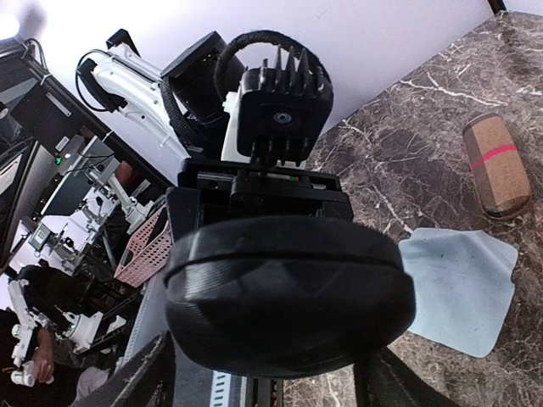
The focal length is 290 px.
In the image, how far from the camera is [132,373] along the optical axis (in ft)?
0.217

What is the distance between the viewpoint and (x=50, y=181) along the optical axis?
397.1 centimetres

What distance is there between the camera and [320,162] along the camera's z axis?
57.4 cm

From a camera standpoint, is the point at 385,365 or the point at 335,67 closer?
the point at 385,365

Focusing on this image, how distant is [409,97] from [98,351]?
3.607ft

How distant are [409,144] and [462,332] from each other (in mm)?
302

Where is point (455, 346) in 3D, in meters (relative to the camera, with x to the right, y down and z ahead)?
(0.167, 0.124, 0.195)

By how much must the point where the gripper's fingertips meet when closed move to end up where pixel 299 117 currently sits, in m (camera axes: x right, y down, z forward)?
(0.014, -0.086, 0.017)

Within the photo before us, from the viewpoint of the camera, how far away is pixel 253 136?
124 mm

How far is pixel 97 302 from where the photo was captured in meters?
2.291

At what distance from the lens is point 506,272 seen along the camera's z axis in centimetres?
19.6

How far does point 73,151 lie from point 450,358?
107.1 centimetres

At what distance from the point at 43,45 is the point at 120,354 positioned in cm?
85.3

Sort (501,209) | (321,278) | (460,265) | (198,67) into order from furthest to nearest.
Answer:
(460,265) → (501,209) → (198,67) → (321,278)

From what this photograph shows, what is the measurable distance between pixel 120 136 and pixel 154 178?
0.154m

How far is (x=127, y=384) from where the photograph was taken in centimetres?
6.1

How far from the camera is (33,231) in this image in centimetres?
277.8

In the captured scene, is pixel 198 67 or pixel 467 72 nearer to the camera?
pixel 198 67

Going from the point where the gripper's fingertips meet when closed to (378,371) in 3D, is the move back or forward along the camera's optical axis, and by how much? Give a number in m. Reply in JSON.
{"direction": "back", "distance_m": 0.020}

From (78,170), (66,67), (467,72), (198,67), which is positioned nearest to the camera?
(198,67)

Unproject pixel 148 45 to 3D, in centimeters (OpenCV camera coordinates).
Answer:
(-27.0, -37.3, 57.8)

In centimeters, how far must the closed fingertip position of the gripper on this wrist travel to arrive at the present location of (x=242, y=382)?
29.9

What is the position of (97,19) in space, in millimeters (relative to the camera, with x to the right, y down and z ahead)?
(-402, -449, 528)

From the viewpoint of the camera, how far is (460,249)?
244 millimetres

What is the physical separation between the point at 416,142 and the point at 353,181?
0.121 m

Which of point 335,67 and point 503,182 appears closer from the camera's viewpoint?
point 503,182

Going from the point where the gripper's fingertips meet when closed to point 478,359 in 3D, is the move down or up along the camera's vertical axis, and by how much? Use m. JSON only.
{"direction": "down", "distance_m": 0.077}
